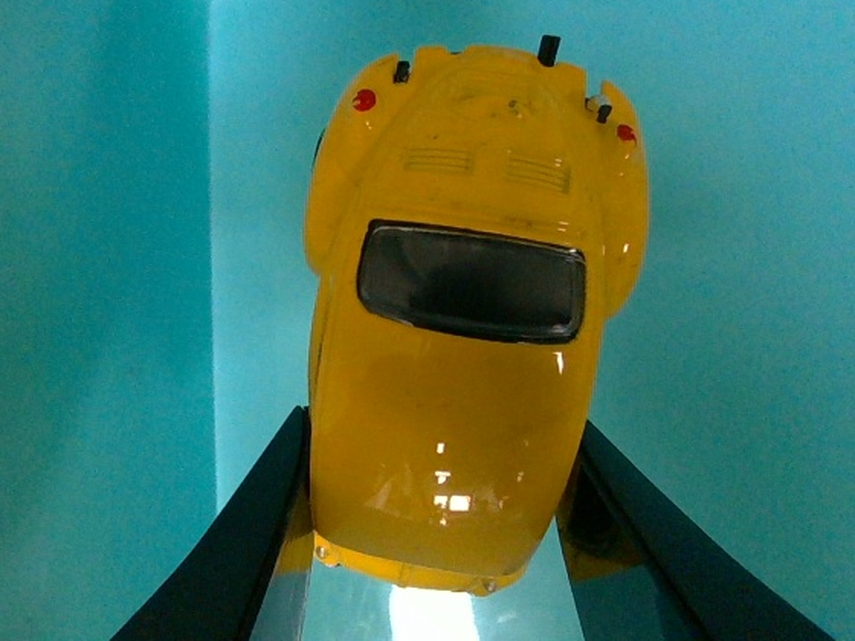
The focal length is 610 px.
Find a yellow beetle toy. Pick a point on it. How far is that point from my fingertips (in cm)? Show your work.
Where the fingertips would meet: pixel (419, 412), depth ≈ 10.2 cm
Yellow beetle toy: pixel (466, 306), depth ≈ 7.2 cm
Ahead = object depth - fingertip depth = 7.2 - 10.2 = -3.0 cm
Right of the fingertips ≈ 0.3 cm
Down from the fingertips ≈ -1.9 cm
Straight-line distance = √(ahead² + right² + down²) = √((-3.0)² + 0.3² + (-1.9)²) = 3.6 cm
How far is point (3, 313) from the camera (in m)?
0.110
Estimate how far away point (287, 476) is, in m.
0.076
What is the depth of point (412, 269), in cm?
7.2
